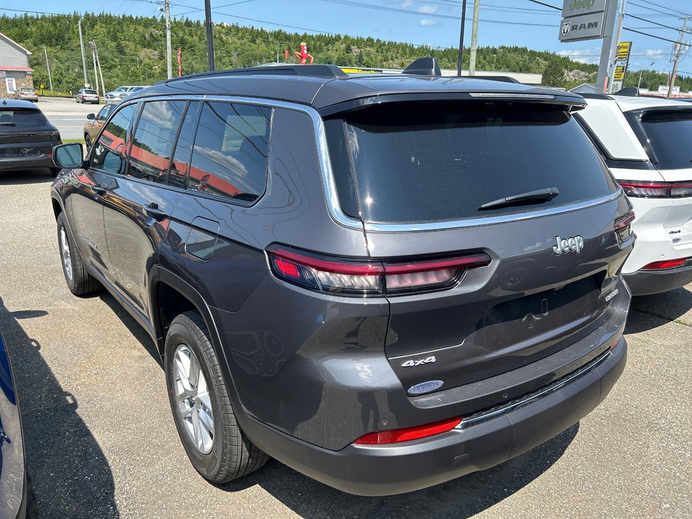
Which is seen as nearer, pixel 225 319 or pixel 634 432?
pixel 225 319

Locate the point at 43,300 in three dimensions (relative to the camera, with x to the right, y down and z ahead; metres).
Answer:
(-2.73, 0.37, 4.72)

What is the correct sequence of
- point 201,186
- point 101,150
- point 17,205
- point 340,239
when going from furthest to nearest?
point 17,205, point 101,150, point 201,186, point 340,239

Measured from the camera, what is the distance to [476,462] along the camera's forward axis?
6.15ft

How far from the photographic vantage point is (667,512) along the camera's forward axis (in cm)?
241

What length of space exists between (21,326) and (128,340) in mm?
960

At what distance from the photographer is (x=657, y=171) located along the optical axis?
398cm

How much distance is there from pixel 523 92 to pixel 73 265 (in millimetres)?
4022

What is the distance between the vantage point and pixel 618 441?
2934 mm

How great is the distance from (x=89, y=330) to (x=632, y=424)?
389 cm

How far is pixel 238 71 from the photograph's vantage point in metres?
2.86

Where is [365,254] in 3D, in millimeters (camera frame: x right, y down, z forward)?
(64, -16, 1684)

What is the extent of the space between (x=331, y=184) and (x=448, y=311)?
584 millimetres

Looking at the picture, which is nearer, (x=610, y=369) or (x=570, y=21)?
(x=610, y=369)

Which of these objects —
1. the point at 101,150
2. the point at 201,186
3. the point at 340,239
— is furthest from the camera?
the point at 101,150

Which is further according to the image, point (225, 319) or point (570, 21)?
point (570, 21)

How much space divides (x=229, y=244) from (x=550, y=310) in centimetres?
130

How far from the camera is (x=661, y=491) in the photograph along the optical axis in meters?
2.55

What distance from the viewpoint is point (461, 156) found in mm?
1967

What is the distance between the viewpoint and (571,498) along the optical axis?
2494 mm

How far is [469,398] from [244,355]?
838mm

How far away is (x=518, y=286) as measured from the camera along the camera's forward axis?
6.17 feet

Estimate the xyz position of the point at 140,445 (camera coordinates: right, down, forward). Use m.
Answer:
(-1.09, 0.99, 2.79)
